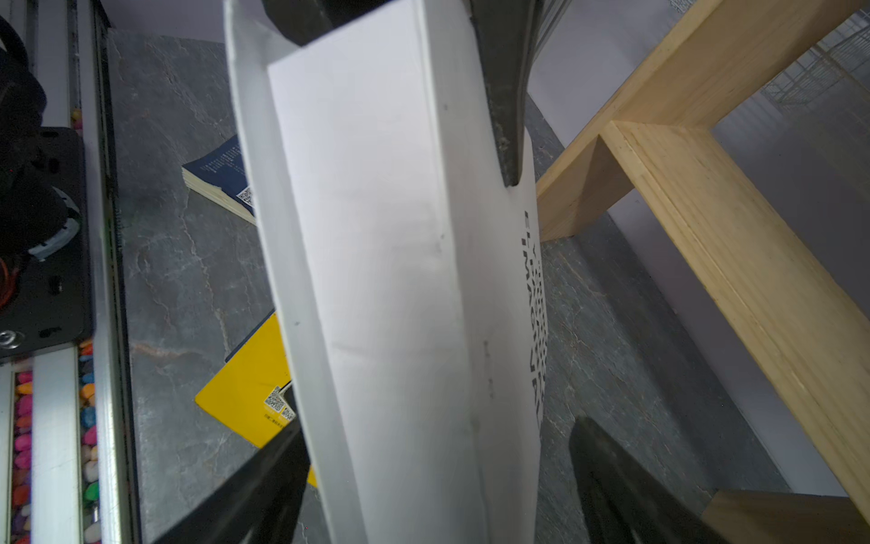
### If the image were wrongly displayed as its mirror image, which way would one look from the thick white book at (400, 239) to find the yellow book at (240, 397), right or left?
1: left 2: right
2: right

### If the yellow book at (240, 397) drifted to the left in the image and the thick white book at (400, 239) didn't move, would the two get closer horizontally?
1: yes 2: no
2: no

